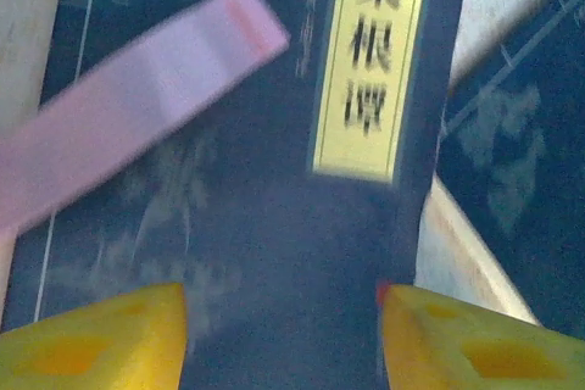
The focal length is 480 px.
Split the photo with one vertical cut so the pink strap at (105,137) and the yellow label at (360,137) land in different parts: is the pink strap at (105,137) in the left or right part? left
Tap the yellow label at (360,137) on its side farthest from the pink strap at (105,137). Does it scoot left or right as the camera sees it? left
